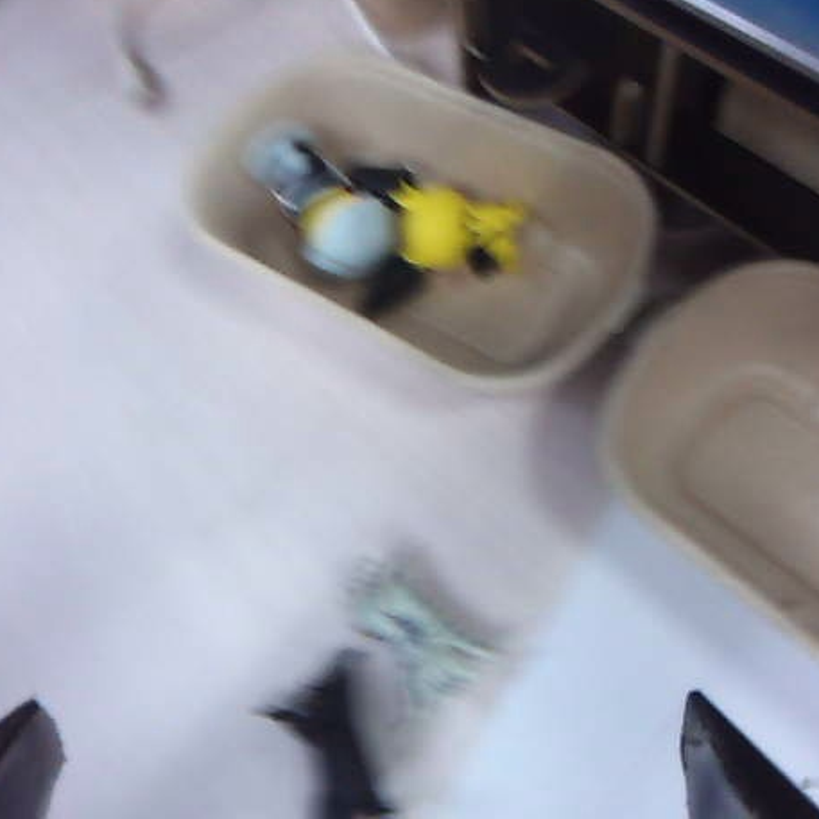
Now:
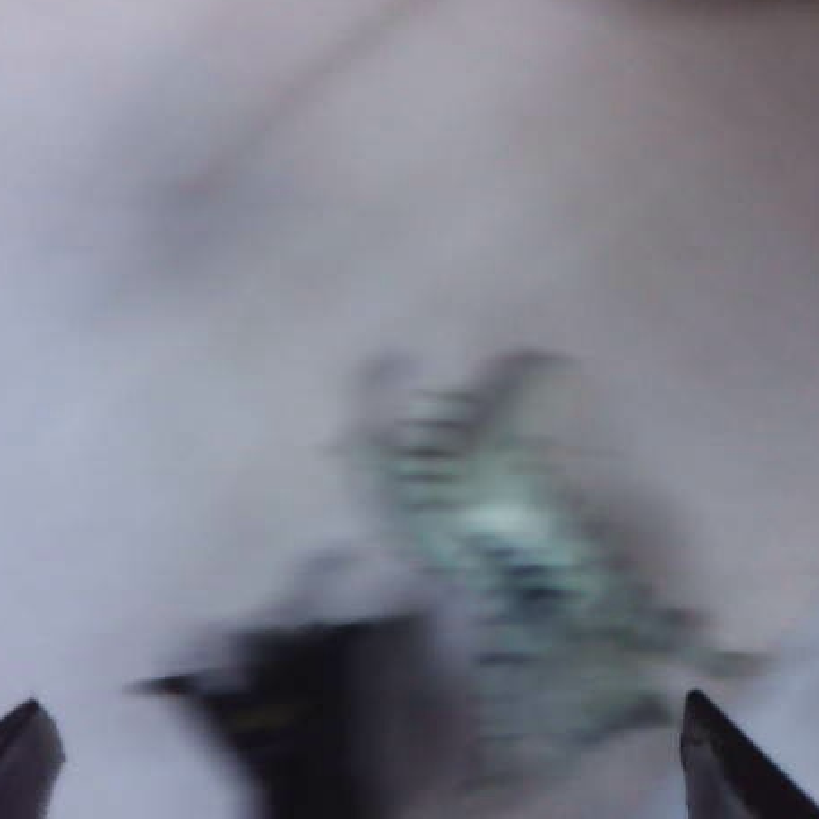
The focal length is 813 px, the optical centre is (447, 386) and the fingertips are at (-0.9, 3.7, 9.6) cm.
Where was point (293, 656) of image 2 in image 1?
[326, 691]
